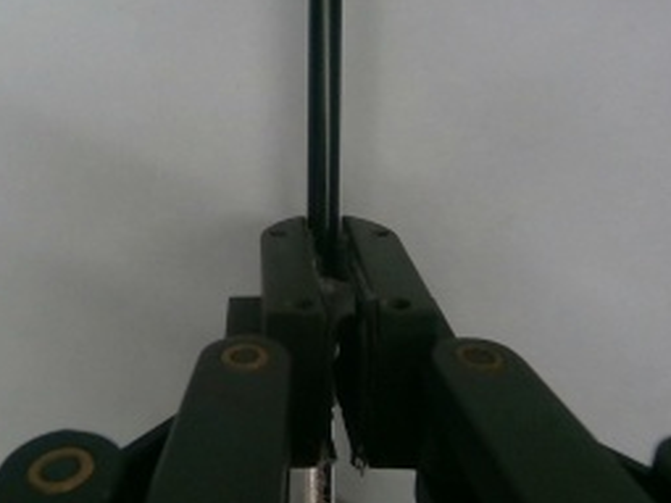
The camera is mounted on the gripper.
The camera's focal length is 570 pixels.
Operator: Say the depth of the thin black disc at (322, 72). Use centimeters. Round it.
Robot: ~10 centimeters
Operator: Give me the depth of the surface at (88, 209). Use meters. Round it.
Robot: ~0.12 meters
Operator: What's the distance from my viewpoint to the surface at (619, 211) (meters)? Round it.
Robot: ~0.12 meters
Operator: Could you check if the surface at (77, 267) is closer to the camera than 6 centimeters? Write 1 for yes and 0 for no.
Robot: 0
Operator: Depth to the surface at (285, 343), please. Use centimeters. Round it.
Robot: ~8 centimeters
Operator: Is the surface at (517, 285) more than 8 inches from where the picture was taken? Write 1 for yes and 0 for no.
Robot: 0
